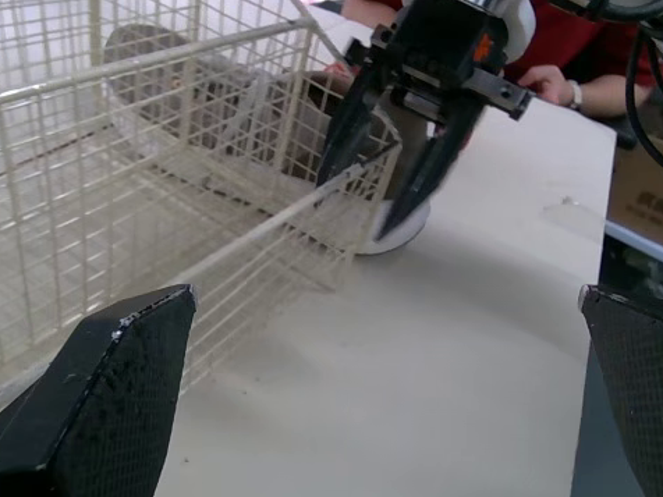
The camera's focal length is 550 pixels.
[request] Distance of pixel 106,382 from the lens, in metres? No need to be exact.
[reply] 0.07 m.
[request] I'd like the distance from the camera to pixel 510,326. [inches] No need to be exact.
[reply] 14 in.
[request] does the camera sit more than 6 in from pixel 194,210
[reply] Yep.
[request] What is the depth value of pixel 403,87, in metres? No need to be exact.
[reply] 0.27 m.
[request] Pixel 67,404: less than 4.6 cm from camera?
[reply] Nope.
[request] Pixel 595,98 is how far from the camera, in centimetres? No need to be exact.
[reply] 83 cm.
